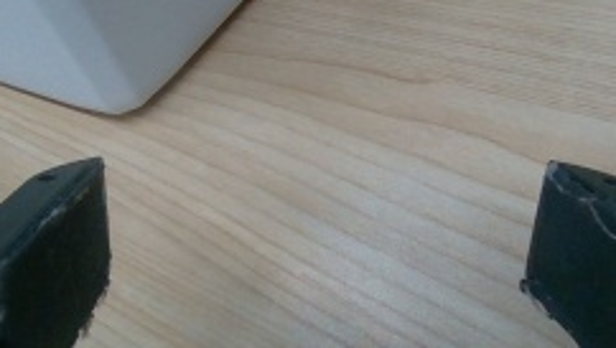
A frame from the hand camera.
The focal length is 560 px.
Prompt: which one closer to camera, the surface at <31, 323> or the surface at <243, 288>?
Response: the surface at <31, 323>

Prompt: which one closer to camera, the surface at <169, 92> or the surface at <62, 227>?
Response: the surface at <62, 227>

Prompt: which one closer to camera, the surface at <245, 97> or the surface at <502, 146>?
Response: the surface at <502, 146>

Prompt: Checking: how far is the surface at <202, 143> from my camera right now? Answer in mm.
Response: 176 millimeters

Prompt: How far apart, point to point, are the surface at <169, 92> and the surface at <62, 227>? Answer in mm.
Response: 127 millimeters

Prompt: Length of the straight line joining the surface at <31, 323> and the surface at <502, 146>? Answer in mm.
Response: 123 millimeters

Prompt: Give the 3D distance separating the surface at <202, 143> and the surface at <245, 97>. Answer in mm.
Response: 22 millimeters

